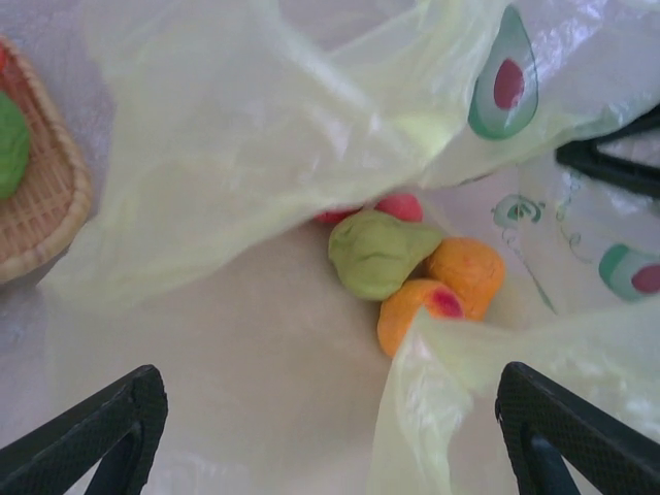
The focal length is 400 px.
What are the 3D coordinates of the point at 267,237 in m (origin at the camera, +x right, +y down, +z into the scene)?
(-0.045, -0.006, 0.313)

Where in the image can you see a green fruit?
(8, 144)

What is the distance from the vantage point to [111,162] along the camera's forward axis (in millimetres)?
288

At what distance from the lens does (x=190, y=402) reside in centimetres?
24.6

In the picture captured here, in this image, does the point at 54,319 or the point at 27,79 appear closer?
the point at 54,319

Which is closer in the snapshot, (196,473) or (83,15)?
(196,473)

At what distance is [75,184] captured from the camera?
24.8 cm

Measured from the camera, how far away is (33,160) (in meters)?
0.250

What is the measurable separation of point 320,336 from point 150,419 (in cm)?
21.6

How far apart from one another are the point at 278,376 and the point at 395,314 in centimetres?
9.3

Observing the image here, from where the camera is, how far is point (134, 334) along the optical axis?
0.250 metres

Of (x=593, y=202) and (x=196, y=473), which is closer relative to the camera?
(x=593, y=202)

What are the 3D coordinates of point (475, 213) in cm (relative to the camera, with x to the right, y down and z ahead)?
(16.0, -3.3, 42.8)

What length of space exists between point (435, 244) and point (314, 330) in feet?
0.378

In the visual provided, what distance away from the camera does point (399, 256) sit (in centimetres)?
28.5

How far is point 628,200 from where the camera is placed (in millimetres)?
179

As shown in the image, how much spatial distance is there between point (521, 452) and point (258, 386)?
210 millimetres

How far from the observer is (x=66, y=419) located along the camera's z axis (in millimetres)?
69
